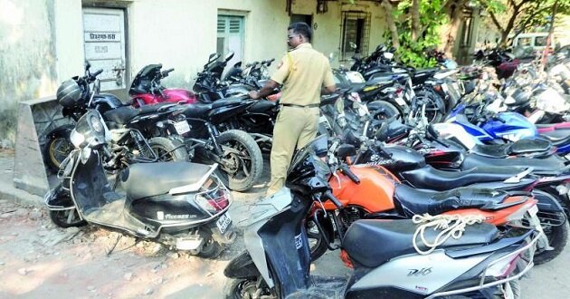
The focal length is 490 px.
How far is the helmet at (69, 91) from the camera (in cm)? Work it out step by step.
Opposite edges: (69, 79), (69, 107)
Physical size ~ 29.9 cm
Size in pixels = 107 - 79 = 28 px
Depth = focal length * physical size / size in pixels = 490 * 29.9 / 28 = 523.2 cm
